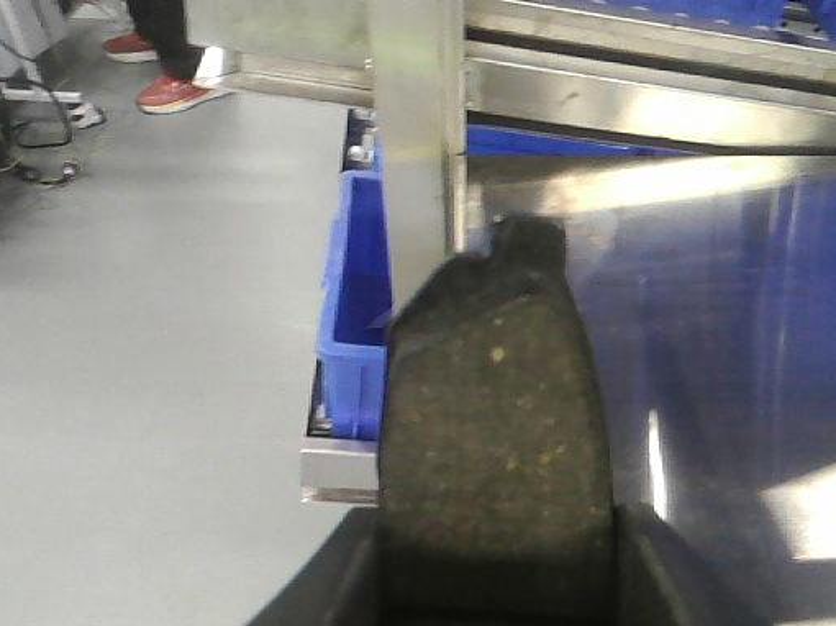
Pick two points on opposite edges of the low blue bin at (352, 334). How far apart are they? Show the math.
Actual size ≈ 34.2 cm
Edges: (344, 436), (365, 171)
Apparent size = √((365 - 344)² + (436 - 171)²) = 266 px
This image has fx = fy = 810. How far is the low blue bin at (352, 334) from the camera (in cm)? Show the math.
Depth = focal length · actual size / apparent size = 810 · 34.2 / 266 = 104.1 cm
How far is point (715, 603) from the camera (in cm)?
8.9
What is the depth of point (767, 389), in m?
0.444
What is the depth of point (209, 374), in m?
1.508
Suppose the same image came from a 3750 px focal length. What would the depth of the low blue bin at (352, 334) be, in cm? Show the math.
Depth = focal length · actual size / apparent size = 3750 · 34.2 / 266 = 482.1 cm
